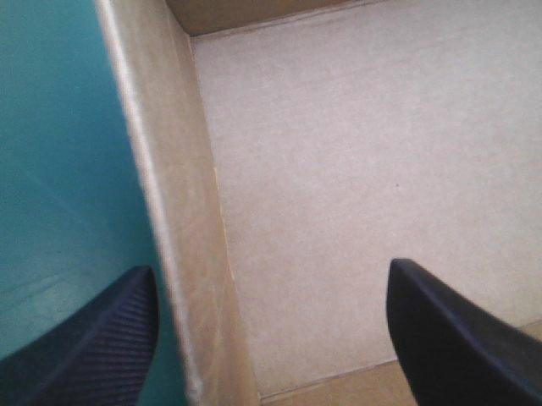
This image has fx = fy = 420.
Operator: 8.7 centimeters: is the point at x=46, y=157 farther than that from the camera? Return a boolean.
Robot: True
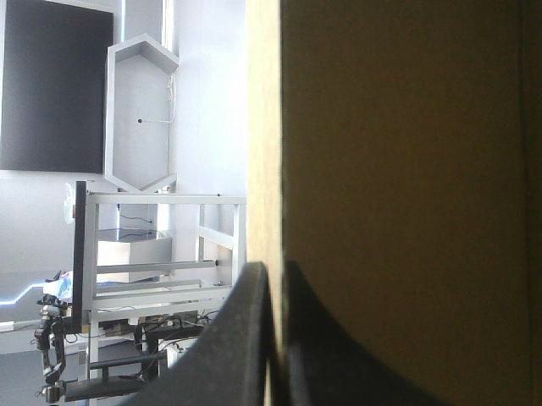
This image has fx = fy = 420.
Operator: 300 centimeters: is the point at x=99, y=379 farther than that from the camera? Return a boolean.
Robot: False
